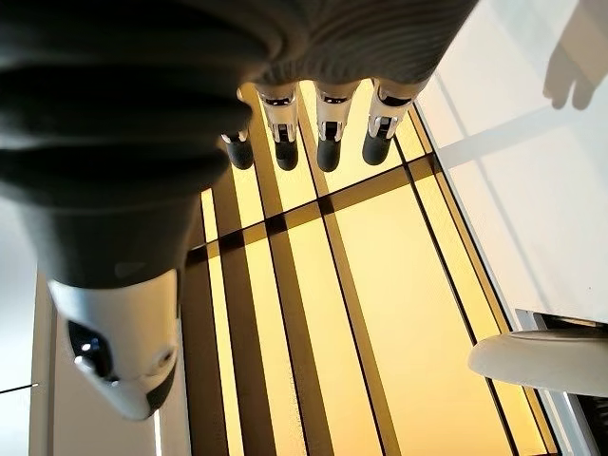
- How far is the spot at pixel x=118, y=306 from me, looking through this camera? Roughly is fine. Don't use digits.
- six centimetres
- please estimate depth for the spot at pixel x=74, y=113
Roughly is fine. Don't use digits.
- five centimetres
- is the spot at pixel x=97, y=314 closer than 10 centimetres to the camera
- yes
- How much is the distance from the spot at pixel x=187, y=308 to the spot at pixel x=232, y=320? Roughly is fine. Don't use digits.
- fifteen centimetres
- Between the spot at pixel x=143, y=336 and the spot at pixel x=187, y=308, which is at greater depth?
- the spot at pixel x=187, y=308
